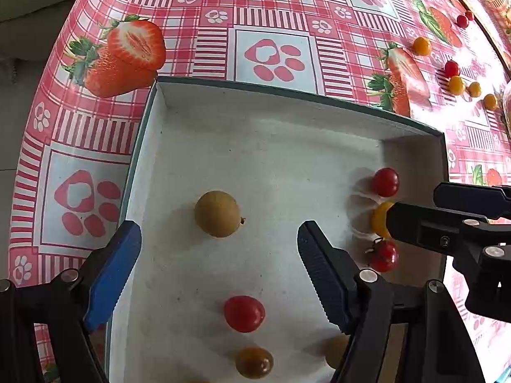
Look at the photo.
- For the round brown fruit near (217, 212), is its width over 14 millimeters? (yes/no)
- yes
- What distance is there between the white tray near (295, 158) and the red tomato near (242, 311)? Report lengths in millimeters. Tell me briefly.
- 102 millimeters
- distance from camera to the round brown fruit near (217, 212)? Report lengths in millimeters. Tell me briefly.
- 136 millimeters from the camera.
